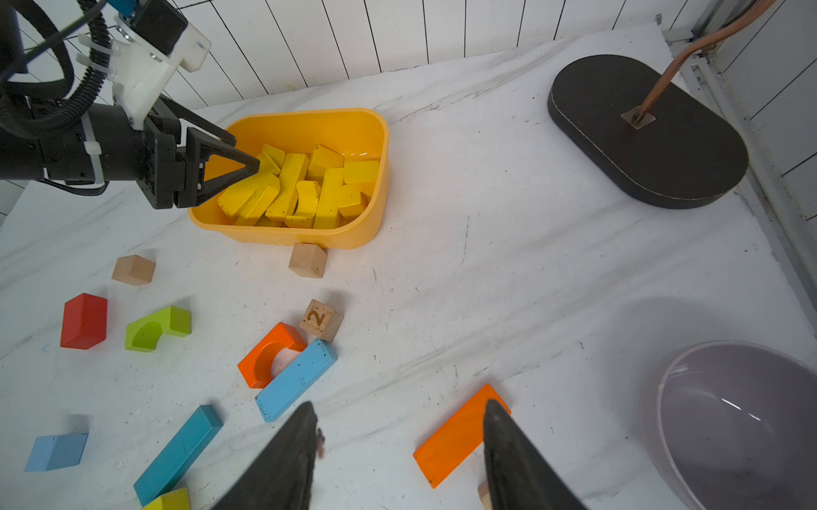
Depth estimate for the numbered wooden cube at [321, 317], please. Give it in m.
0.30 m

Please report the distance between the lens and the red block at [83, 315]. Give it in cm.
37 cm

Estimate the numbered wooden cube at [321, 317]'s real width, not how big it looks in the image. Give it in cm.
4 cm

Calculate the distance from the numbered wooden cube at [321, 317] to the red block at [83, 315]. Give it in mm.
332 mm

